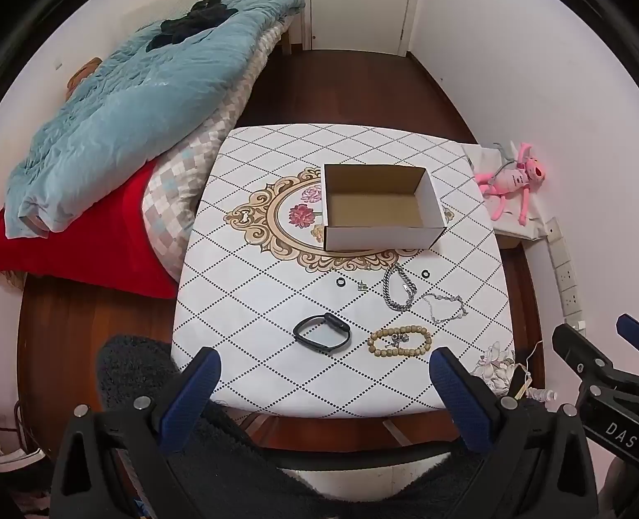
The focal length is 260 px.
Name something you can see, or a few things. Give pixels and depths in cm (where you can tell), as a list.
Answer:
- black wristband [321, 335]: 33.7 cm
- wooden bead bracelet [399, 343]
- blue quilt [127, 101]
- thin silver chain [444, 307]
- thick silver chain [400, 288]
- table [255, 324]: 34.2 cm

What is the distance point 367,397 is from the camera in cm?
30.2

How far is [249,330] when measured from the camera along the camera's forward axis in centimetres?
33.9

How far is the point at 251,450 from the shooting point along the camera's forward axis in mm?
246

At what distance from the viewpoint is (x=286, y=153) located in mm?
479

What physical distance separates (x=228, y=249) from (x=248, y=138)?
27.7cm

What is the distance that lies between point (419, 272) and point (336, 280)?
13.2 cm

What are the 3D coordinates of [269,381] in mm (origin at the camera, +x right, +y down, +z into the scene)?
(-69, 163, 310)

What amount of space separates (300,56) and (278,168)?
190.9 centimetres

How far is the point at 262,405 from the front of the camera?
0.969 ft

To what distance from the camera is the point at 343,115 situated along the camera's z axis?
121.7 cm

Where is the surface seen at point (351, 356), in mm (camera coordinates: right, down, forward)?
(43, 131, 326)

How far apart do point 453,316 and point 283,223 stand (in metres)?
0.311

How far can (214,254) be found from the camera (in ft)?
1.269

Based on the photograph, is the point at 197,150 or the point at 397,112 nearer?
the point at 197,150

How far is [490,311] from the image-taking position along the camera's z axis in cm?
34.8

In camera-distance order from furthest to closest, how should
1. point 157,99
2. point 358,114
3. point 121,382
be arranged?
point 358,114, point 157,99, point 121,382

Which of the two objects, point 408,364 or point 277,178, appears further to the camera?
point 277,178
